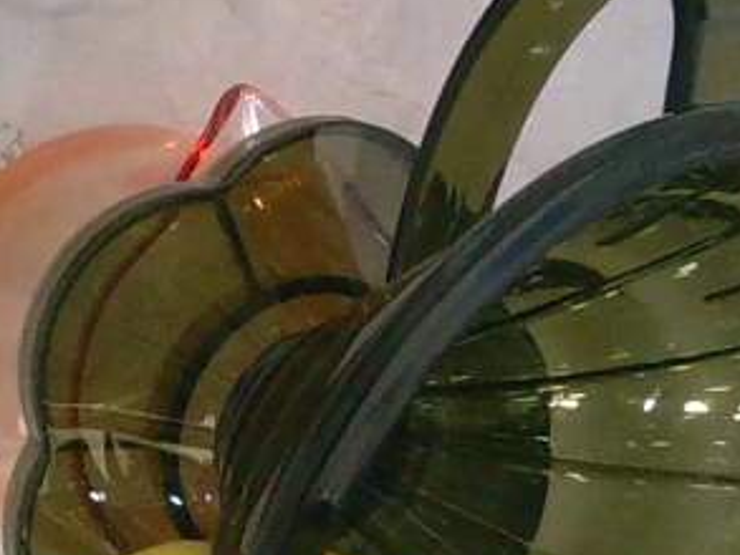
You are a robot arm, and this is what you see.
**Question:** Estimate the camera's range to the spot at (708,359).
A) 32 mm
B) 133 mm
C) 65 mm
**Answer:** B

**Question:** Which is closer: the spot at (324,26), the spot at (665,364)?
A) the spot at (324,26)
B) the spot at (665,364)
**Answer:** B

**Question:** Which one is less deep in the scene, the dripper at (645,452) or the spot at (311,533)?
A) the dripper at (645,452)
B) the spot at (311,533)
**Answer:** B

